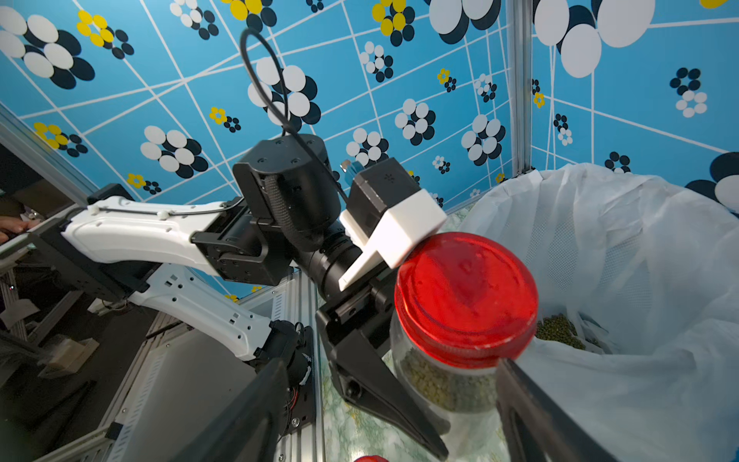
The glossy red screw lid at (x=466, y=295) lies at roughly 10.7 centimetres from the camera.
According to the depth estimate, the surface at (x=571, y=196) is 33.0 centimetres from the camera.
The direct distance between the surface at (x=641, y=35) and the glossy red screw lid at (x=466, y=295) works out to 57.5 centimetres.
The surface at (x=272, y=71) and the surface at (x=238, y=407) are 59.3 centimetres apart.
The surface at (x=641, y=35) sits 41.0 centimetres from the camera.
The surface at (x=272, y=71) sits 51.9 centimetres from the camera.
